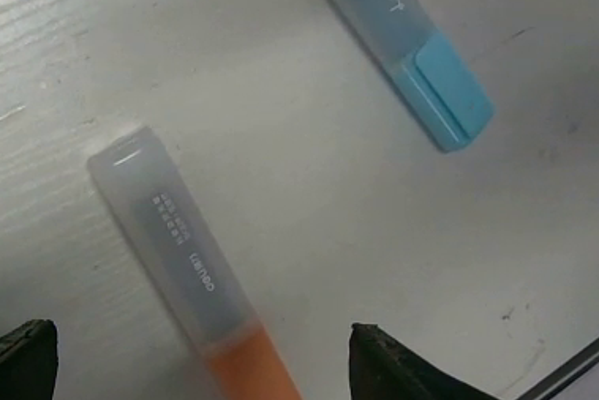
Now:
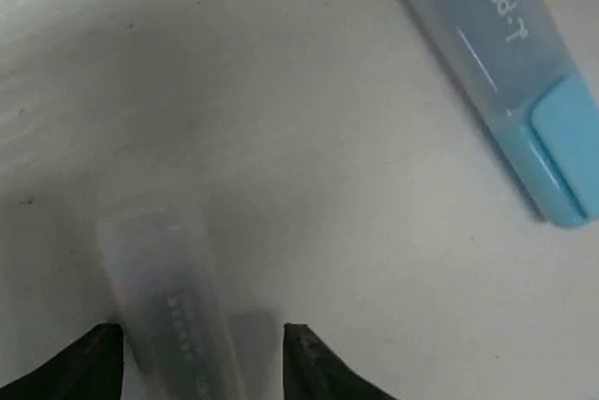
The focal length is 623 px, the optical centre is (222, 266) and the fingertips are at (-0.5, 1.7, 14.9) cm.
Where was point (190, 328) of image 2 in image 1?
[175, 218]
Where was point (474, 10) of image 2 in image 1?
out of view
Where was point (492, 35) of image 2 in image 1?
[382, 8]
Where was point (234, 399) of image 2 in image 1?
[227, 272]
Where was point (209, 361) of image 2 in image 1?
[197, 242]
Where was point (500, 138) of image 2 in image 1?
[397, 82]
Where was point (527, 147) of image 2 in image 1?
[416, 90]
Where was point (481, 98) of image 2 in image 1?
[382, 55]
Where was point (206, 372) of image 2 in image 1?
[197, 251]
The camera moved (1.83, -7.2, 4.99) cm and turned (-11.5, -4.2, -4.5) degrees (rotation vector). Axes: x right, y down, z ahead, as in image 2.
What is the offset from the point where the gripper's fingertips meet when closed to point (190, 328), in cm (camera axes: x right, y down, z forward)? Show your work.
In image 1: (175, 218)
Lens distortion: small
Corrected for the turn = (175, 218) rotated by (11.5, 4.2, 4.5) degrees = (229, 87)
Parallax in y = 87 − 328 = -241 px
Pixels from centre = 87 − 266 = -179 px
Depth = (focal length × move down − pixels from centre × move ahead) ÷ parallax = (623 × (-7.2) − (-179) × 4.99) ÷ (-241) = (-4485.6 − (-893.21)) ÷ (-241) = -3592.39 ÷ (-241) = 14.9 cm
Right of the camera = (x − centre x) × depth ÷ focal length = (190 − 222) × 14.9 ÷ 623 = -0.8 cm
Down from the camera = (y − centre y) × depth ÷ focal length = (328 − 266) × 14.9 ÷ 623 = 1.5 cm
From the fingertips = (right, down, depth) − fingertips = (-0.8, 1.5, 14.9) − (-0.5, 1.7, 14.9) = (-0.3, -0.2, 0.0) cm
If I closed now, would that point be between the fingertips? yes
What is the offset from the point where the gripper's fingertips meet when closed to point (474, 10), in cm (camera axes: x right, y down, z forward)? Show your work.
In image 1: out of view, so can't triangulate
Estimated depth ≈ 13.0 cm
Right of the camera = (x − centre x) × depth ÷ focal length = (474 − 222) × 13.0 ÷ 623 = 5.3 cm
Down from the camera = (y − centre y) × depth ÷ focal length = (10 − 266) × 13.0 ÷ 623 = -5.3 cm
From the fingertips = (right, down, depth) − fingertips = (5.3, -5.3, 13.0) − (-0.5, 1.7, 14.9) = (5.8, -7.0, -1.9) cm
If I closed now, would that point be between the fingertips? no
